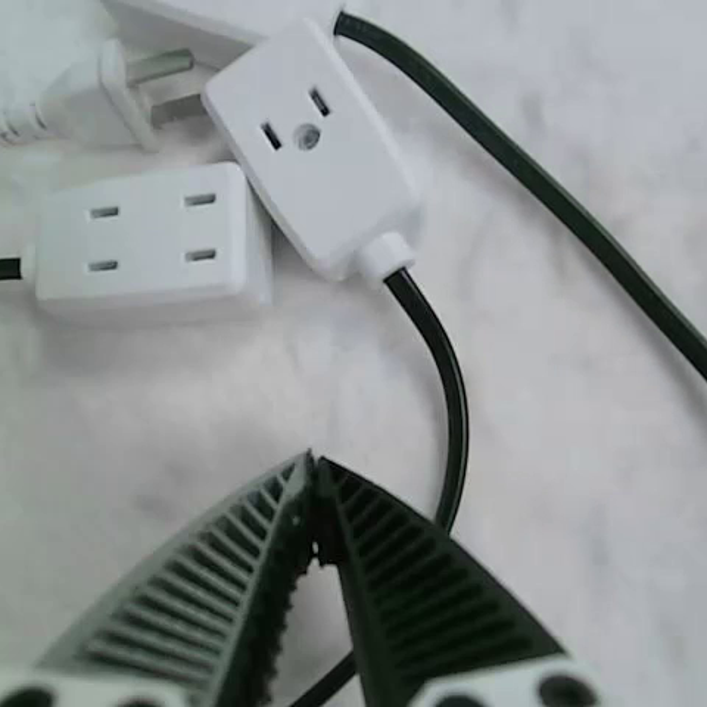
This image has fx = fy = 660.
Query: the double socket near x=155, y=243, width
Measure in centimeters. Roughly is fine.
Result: 3cm
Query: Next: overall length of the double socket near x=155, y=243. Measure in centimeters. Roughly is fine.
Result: 5cm
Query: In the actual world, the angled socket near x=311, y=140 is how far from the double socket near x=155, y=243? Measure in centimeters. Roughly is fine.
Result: 4cm
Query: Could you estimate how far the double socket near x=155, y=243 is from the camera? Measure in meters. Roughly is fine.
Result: 0.14m
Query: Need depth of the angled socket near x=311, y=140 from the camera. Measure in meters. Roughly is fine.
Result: 0.14m
